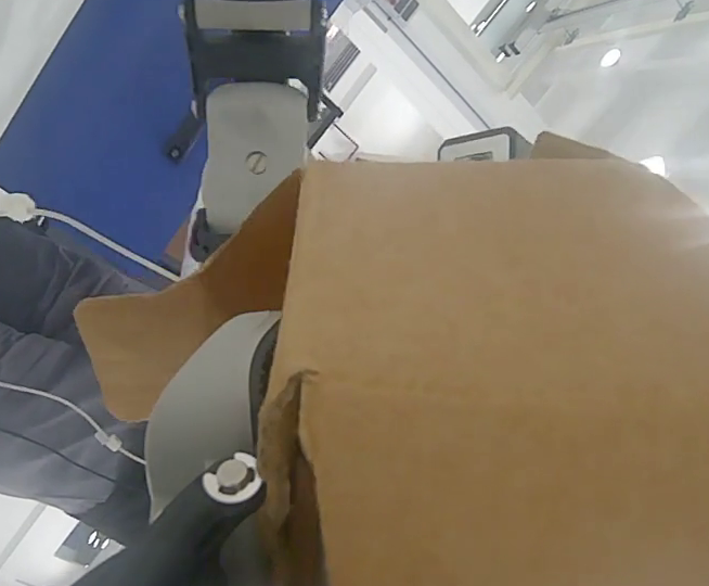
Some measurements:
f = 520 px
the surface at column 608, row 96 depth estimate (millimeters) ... 6840
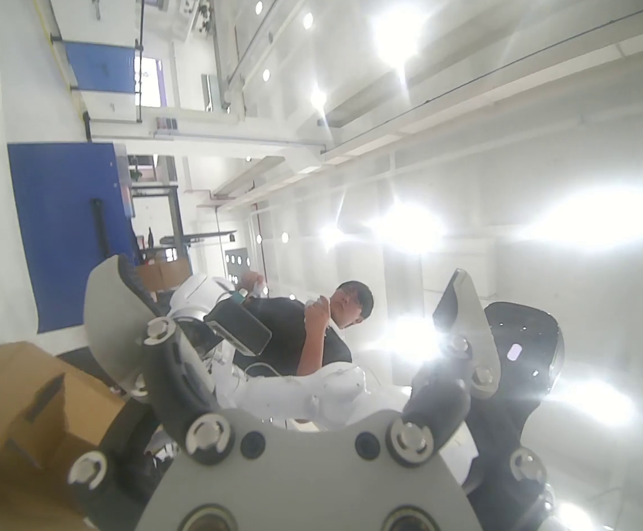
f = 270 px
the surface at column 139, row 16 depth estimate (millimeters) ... 3164
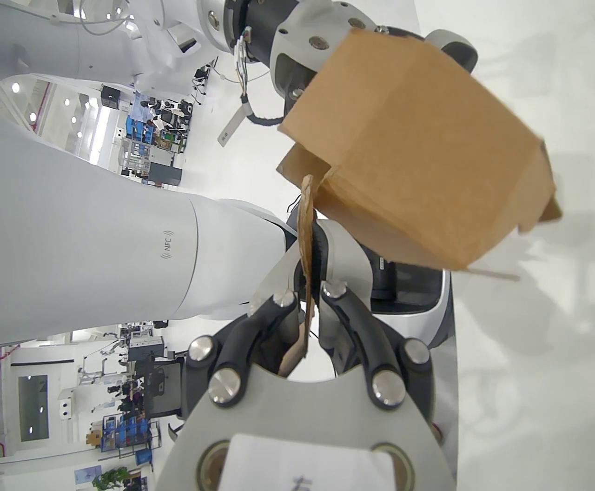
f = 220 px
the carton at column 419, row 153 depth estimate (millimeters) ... 98
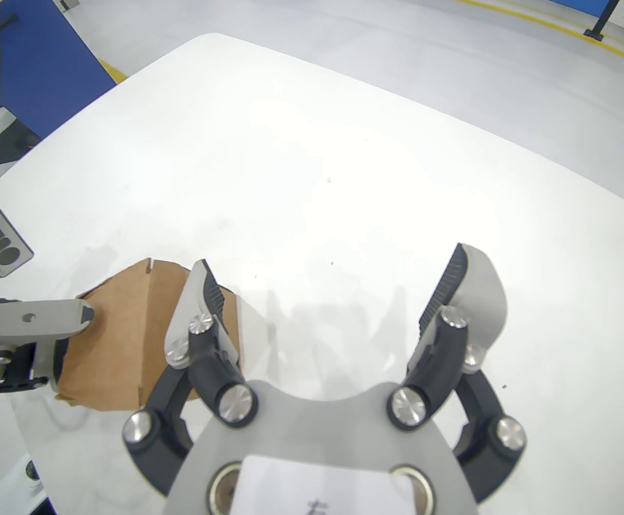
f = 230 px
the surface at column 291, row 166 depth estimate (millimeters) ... 296
